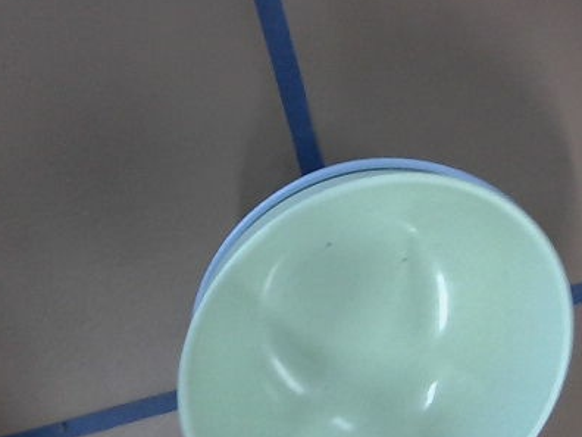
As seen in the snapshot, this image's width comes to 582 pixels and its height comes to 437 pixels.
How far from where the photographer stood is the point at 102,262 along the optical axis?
11.68 inches

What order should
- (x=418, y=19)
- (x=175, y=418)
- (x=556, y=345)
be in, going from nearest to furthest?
(x=556, y=345) < (x=418, y=19) < (x=175, y=418)

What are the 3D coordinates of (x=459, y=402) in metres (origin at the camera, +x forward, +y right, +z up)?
(0.275, 0.069, -0.075)

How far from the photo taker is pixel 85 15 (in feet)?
0.871

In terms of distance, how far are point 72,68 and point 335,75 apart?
102 mm

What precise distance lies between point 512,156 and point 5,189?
0.208 metres

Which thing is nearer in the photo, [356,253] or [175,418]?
[356,253]

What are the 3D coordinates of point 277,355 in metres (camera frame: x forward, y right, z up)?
(0.285, -0.006, -0.057)

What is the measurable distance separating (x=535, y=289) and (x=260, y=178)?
0.117 metres

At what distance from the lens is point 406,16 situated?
0.261 metres

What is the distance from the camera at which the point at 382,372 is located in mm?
293

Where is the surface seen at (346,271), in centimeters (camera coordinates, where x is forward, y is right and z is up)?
(28.0, 2.3, -2.2)

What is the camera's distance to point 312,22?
263 mm

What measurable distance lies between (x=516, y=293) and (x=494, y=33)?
3.97 inches

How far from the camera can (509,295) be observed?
0.831 ft

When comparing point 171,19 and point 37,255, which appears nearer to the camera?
point 171,19

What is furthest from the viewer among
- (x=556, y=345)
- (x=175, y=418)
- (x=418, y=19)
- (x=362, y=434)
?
(x=175, y=418)

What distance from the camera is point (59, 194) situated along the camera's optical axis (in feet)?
0.945

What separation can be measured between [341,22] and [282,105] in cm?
3.9

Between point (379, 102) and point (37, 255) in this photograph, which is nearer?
point (379, 102)

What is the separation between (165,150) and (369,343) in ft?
0.385

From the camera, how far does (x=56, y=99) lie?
0.276 m

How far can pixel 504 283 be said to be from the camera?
25.2cm
